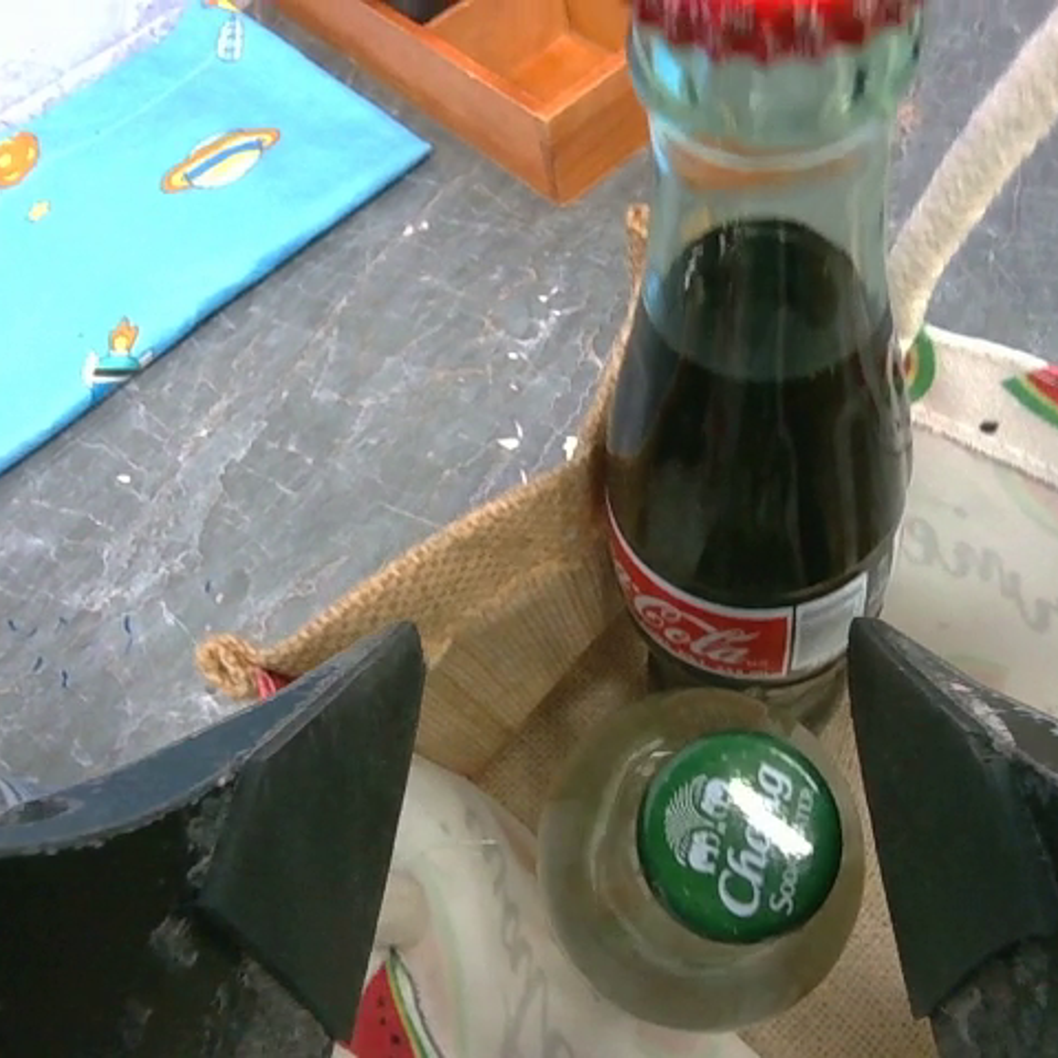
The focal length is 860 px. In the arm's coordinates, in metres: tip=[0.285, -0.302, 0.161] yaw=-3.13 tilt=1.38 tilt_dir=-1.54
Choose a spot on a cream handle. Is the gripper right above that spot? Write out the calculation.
Cream handle: pixel (990, 155)
Going straight down, the gripper lands at: (683, 802)
Gap right in the picture ≈ 0.059 m
Gap up in the picture ≈ 0.053 m
Picture right, in the arm's axes = (cos(yaw), sin(yaw)) = (cos(-3.13), sin(-3.13)) = (-1.000, -0.012)
Picture up, in the arm's axes = (-sin(yaw), cos(yaw)) = (0.012, -1.000)
Move = gap right * picture right + gap up * picture up = 0.059 * (-1.000, -0.012) + 0.053 * (0.012, -1.000) = (-0.058, -0.054) m
New position = tip + move = (0.285, -0.302) + (-0.058, -0.054) = (0.227, -0.356) m
Distance to move = sqrt((-0.058)^2 + (-0.054)^2) = 0.079 m
Lined up (within 0.02 m)? 0.079 >= 0.02, so no
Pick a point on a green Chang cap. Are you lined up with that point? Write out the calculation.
Green Chang cap: pixel (737, 834)
Going straight down, the gripper lands at: (683, 802)
Gap right in the picture ≈ 0.016 m
Gap up in the picture ≈ -0.033 m
Picture right, in the arm's axes = (cos(yaw), sin(yaw)) = (cos(-3.13), sin(-3.13)) = (-1.000, -0.012)
Picture up, in the arm's axes = (-sin(yaw), cos(yaw)) = (0.012, -1.000)
Move = gap right * picture right + gap up * picture up = 0.016 * (-1.000, -0.012) + (-0.033) * (0.012, -1.000) = (-0.016, 0.033) m
New position = tip + move = (0.285, -0.302) + (-0.016, 0.033) = (0.269, -0.269) m
Distance to move = sqrt((-0.016)^2 + 0.033^2) = 0.037 m
Lined up (within 0.02 m)? 0.037 >= 0.02, so no
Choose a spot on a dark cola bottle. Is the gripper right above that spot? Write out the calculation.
Dark cola bottle: pixel (754, 430)
Going straight down, the gripper lands at: (683, 802)
Gap right in the picture ≈ 0.021 m
Gap up in the picture ≈ 0.016 m
Picture right, in the arm's axes = (cos(yaw), sin(yaw)) = (cos(-3.13), sin(-3.13)) = (-1.000, -0.012)
Picture up, in the arm's axes = (-sin(yaw), cos(yaw)) = (0.012, -1.000)
Move = gap right * picture right + gap up * picture up = 0.021 * (-1.000, -0.012) + 0.016 * (0.012, -1.000) = (-0.021, -0.016) m
New position = tip + move = (0.285, -0.302) + (-0.021, -0.016) = (0.264, -0.318) m
Distance to move = sqrt((-0.021)^2 + (-0.016)^2) = 0.026 m
Lined up (within 0.02 m)? 0.026 >= 0.02, so no
